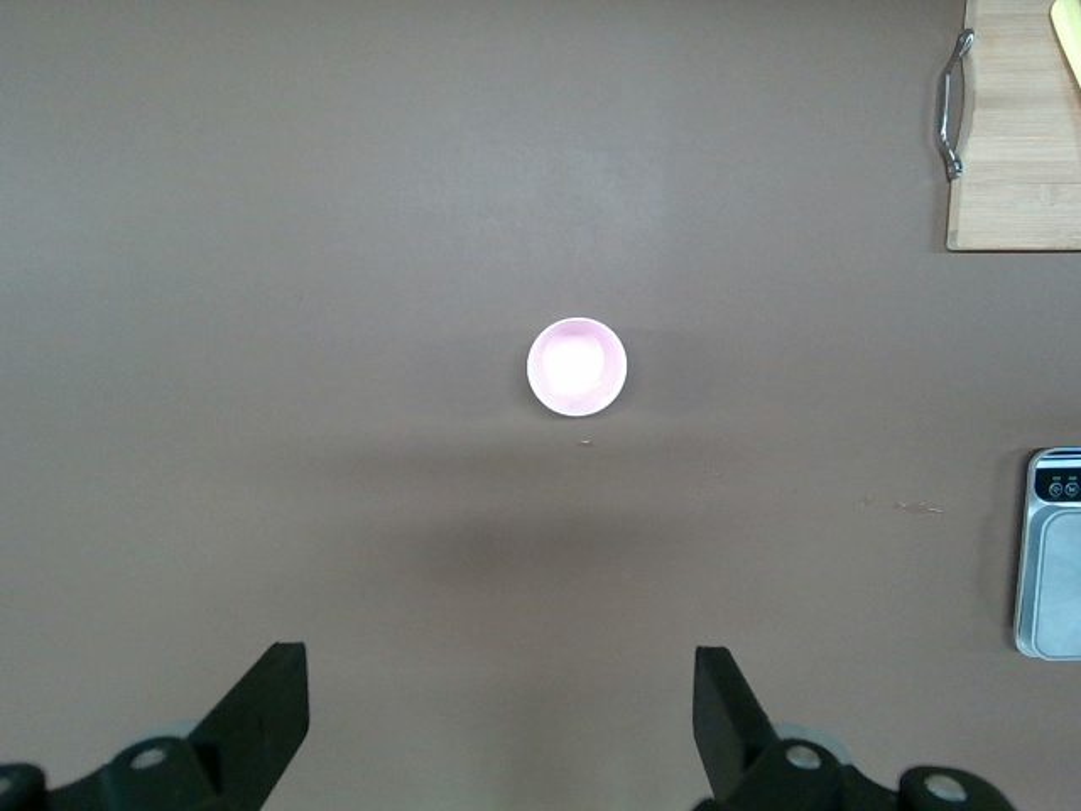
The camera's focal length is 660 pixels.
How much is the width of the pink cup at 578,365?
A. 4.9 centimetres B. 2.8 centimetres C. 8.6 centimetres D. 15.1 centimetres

C.

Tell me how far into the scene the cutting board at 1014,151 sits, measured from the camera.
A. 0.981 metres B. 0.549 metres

B.

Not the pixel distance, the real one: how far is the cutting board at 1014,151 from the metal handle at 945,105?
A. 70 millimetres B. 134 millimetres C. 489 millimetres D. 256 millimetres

A.

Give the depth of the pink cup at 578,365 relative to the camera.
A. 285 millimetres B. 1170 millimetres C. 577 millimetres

C.

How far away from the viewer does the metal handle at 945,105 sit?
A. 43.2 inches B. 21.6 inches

B.

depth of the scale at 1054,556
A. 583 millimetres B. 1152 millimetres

A.

